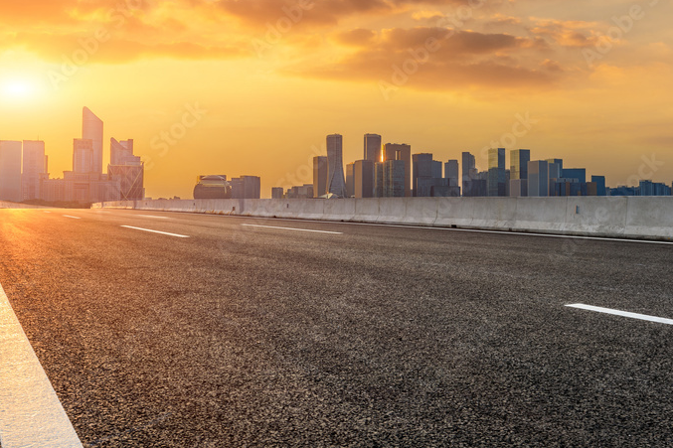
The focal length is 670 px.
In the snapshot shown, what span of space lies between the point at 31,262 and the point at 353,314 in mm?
5623

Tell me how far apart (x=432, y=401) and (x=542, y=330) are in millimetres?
1797

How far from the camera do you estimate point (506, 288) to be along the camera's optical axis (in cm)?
646

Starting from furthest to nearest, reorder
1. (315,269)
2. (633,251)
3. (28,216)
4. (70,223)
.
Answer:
1. (28,216)
2. (70,223)
3. (633,251)
4. (315,269)

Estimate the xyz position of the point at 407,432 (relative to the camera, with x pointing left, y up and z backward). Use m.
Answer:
(-0.29, -0.84, -2.73)

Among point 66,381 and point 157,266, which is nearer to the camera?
point 66,381

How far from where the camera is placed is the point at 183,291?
6562mm

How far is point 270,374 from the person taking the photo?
143 inches

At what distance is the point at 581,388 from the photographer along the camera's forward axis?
10.7 feet

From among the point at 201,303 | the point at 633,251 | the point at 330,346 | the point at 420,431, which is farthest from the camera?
the point at 633,251

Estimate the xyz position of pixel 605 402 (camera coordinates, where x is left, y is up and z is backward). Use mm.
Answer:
(-1232, -818, -3059)

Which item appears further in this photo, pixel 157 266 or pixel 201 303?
pixel 157 266

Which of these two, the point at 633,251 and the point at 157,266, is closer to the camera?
the point at 157,266

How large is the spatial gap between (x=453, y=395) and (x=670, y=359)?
151 cm

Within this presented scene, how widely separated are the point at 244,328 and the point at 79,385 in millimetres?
1508

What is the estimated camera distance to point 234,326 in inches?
193

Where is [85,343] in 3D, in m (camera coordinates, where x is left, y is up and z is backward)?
(1.60, -0.76, -4.44)

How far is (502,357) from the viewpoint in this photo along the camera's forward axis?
3.89m

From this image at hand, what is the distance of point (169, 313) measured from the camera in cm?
547

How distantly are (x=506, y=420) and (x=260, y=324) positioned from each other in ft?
8.06

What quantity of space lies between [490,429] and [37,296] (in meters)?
4.90

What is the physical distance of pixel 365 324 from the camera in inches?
191

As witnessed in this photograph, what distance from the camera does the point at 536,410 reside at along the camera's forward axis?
295 cm
